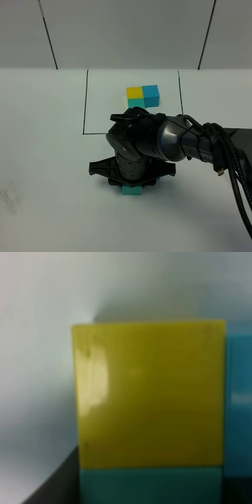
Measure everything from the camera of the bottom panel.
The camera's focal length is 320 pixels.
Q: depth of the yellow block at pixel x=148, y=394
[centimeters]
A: 8.7
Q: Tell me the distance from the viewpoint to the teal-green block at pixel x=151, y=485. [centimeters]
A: 9.5
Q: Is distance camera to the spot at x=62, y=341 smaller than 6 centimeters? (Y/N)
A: N
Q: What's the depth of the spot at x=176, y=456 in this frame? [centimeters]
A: 9.2
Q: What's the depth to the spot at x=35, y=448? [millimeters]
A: 129
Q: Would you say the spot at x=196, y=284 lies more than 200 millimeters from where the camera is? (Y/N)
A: N
